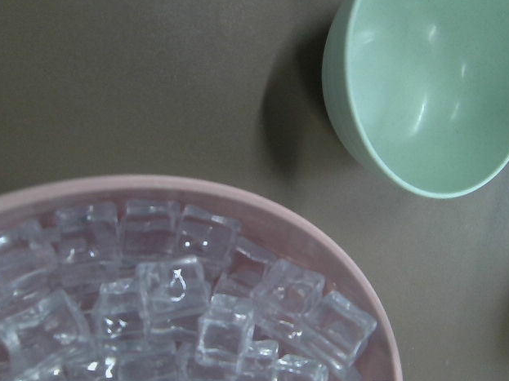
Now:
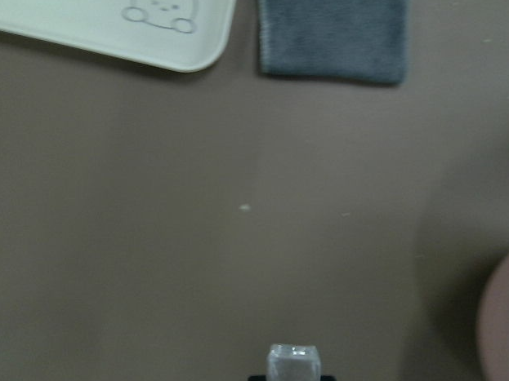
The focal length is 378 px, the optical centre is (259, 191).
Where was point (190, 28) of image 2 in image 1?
out of view
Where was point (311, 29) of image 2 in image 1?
out of view
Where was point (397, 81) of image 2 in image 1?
out of view
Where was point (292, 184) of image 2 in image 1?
out of view
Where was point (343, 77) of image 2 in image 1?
out of view
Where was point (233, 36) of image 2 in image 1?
out of view
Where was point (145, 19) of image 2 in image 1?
out of view
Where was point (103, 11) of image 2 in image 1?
out of view
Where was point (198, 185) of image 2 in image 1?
out of view
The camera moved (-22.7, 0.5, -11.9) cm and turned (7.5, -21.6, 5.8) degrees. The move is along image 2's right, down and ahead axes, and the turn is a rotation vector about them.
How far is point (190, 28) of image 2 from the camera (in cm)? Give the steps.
Same point in image 1: out of view, so can't triangulate
Depth by eye ≈ 31.6 cm
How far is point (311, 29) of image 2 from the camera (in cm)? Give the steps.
Same point in image 1: out of view, so can't triangulate
Depth by eye ≈ 31.1 cm
